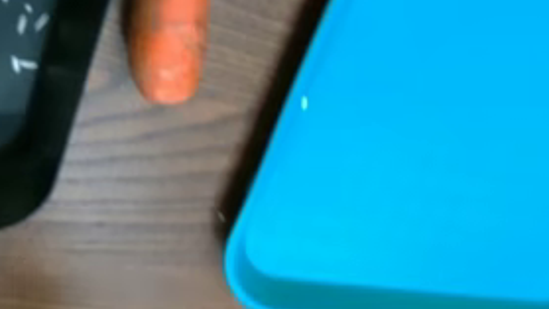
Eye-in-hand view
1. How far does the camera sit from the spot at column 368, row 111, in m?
about 0.308 m
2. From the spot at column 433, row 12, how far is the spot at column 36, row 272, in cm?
about 21.6 cm
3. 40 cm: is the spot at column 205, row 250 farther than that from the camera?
no
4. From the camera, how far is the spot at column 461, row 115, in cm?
about 33.1 cm
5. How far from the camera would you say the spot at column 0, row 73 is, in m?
about 0.230 m
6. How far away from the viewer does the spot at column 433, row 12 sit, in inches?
about 11.5 in
